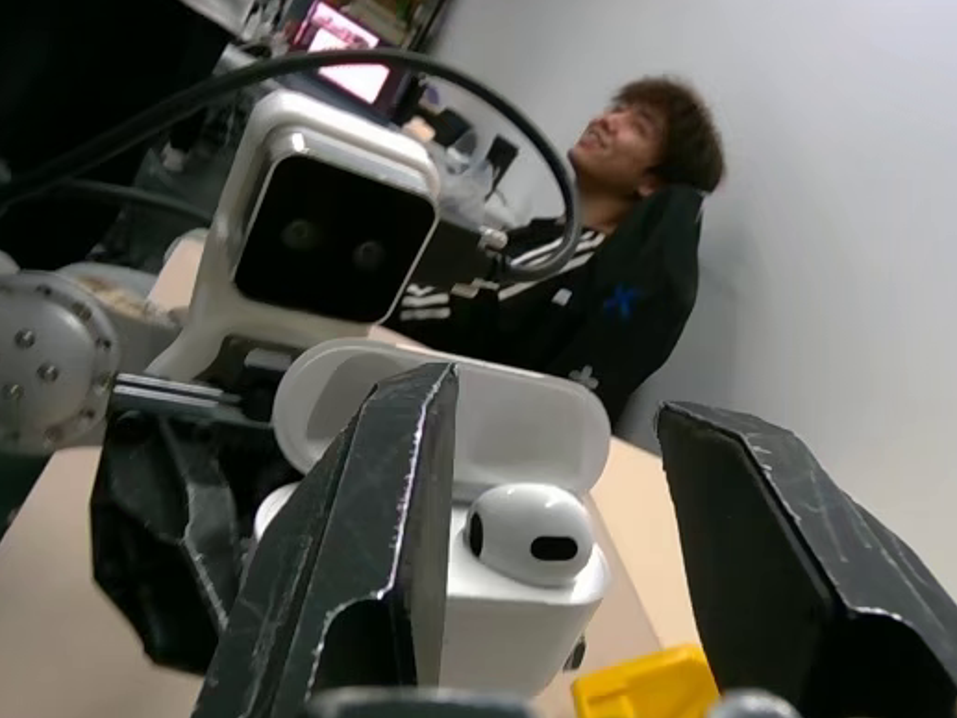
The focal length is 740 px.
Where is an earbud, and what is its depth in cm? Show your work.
Pixel: (528, 532)
Edge pixels: (469, 535), (593, 535)
Size in pixels = 593 - 469 = 124 px
True size ≈ 1.8 cm
Depth = focal length × true size / size in pixels = 740 × 1.8 / 124 = 10.7 cm
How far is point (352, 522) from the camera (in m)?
0.064
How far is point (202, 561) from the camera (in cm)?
11.6
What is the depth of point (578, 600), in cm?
11.0
